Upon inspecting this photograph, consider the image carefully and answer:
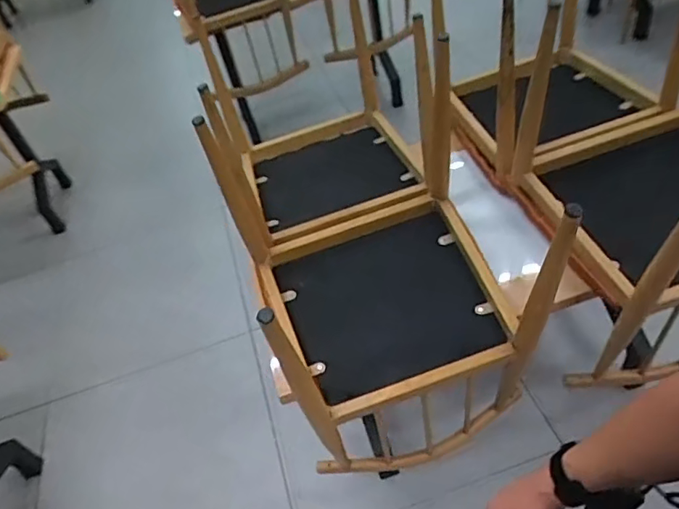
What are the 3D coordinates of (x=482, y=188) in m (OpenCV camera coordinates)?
(0.319, -0.149, 1.219)

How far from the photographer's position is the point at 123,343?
1.96 meters

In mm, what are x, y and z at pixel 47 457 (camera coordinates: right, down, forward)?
(-949, 661, 1740)

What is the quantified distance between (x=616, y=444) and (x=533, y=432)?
1062 mm

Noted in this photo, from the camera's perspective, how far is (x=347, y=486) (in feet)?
5.09

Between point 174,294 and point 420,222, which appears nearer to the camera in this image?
point 420,222

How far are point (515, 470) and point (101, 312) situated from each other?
1492 mm

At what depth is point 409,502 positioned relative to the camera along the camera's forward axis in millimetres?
1534

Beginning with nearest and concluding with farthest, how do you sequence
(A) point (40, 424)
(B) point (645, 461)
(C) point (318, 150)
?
(B) point (645, 461) < (C) point (318, 150) < (A) point (40, 424)

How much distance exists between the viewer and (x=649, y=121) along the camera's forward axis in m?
1.15

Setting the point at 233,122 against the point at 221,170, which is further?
the point at 233,122

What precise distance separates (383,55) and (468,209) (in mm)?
1004

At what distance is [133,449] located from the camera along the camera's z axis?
1802 millimetres

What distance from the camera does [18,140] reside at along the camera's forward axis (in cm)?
204.5

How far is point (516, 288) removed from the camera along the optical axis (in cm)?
109.9

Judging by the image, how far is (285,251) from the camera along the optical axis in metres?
1.09

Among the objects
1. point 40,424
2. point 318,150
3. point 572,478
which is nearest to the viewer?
point 572,478

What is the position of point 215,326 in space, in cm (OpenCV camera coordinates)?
(-44.5, 25.9, 193.8)

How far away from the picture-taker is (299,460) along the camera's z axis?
1579 mm

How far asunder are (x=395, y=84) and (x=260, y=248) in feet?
3.71

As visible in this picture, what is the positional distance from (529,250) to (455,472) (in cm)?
69.9

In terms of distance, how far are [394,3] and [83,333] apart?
1530 millimetres

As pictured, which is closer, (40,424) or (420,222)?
(420,222)
